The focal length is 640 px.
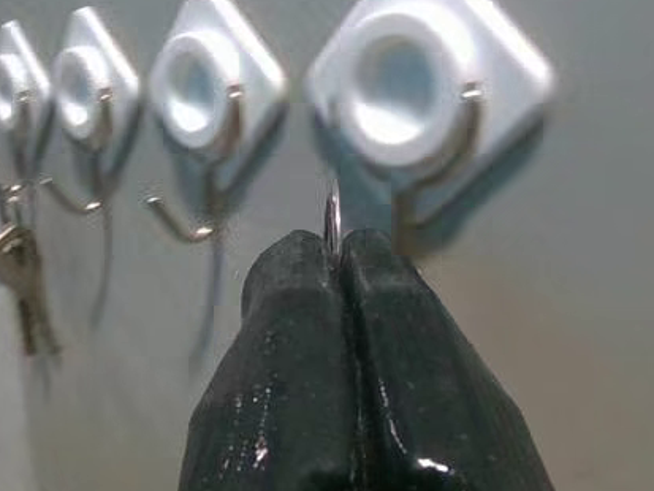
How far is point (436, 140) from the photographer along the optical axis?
0.118 meters

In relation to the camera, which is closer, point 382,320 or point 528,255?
point 382,320

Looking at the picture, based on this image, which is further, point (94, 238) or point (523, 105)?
point (94, 238)

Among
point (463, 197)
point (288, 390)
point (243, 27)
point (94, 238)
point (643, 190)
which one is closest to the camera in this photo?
point (288, 390)

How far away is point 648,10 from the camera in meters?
0.092

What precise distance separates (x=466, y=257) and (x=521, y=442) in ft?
0.200

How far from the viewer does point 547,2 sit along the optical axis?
10.1 cm

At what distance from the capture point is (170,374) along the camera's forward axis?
208 millimetres

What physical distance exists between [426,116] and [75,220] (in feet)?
0.526

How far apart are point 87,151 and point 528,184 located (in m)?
0.158

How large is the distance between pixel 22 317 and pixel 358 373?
0.244 meters

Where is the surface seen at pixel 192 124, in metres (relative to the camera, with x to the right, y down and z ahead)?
(-0.036, -0.032, 0.168)

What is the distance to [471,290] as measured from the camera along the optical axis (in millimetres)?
122

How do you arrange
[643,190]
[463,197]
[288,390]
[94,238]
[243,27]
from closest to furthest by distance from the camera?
[288,390], [643,190], [463,197], [243,27], [94,238]

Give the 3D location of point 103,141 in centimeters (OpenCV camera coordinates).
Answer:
(-7.3, -3.4, 20.6)

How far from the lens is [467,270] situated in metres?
0.122

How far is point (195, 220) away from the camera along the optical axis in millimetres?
181

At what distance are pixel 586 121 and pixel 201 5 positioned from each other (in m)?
0.097

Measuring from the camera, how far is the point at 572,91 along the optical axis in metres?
0.102

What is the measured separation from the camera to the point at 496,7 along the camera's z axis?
10.8cm

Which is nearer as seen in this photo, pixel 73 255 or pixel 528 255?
pixel 528 255

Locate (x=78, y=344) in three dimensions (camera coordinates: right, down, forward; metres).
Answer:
(-0.100, 0.040, 0.253)

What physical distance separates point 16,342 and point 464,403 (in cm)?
29.5
